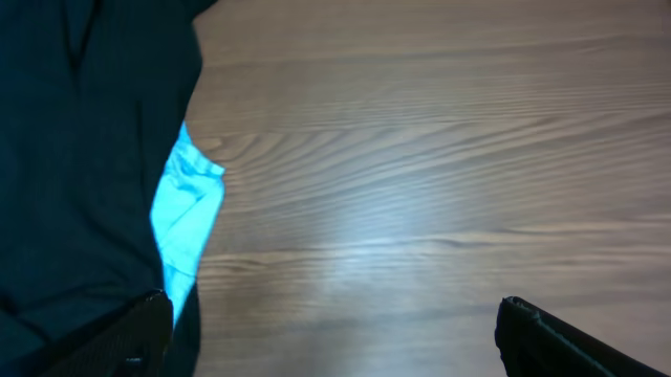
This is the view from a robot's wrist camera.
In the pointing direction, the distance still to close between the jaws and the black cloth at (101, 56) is 0.315 m.
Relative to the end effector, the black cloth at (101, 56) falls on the left.
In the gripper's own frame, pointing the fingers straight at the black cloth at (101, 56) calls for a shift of 0.252 m left and 0.042 m up.
